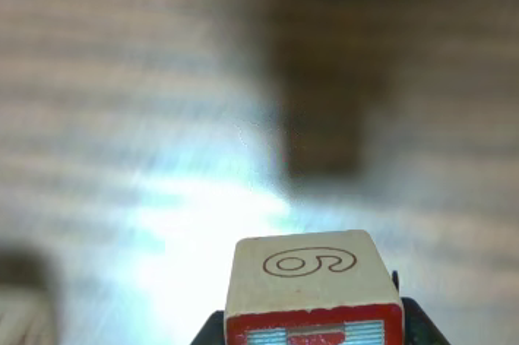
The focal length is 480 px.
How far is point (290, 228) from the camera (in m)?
0.140
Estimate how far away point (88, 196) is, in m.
0.136
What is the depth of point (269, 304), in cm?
8.0
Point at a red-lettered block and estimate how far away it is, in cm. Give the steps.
Position in the image: (313, 313)
Endpoints: (225, 335), (402, 335)
Size in the image = 402 - 225 = 177 px
Real size ≈ 3.0 cm
Depth = focal length * real size / size in the image = 480 * 3.0 / 177 = 8.1 cm
